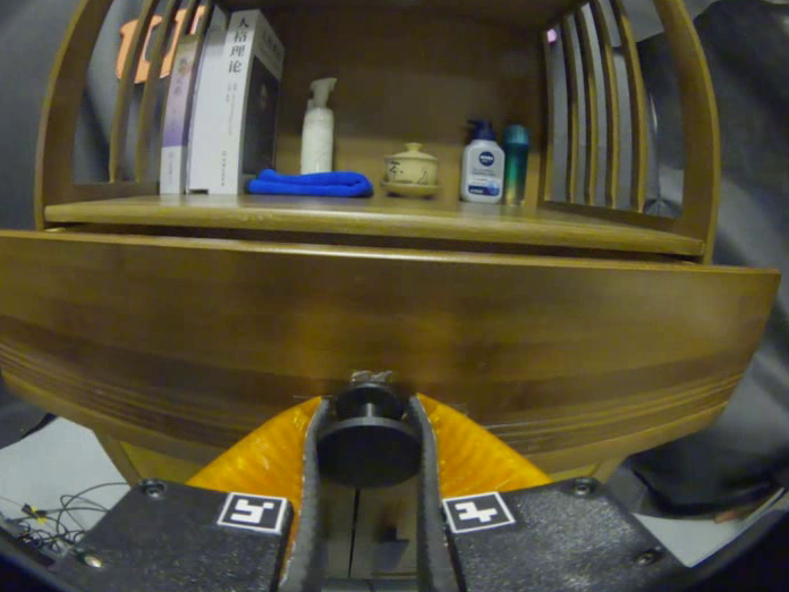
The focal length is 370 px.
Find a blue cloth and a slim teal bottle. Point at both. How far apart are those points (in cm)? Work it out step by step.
Blue cloth: at (337, 184), depth ≈ 41.7 cm
Slim teal bottle: at (518, 141), depth ≈ 51.5 cm
Difference across the image ≈ 28.8 cm
Depth difference = 51.5 - 41.7 = 9.8 cm
Distance = √(difference across the image² + depth difference²) = √(28.8² + 9.8²) = 30.4 cm
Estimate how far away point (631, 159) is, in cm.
31.1
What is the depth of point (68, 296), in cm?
13.6
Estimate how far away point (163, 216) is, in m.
0.21
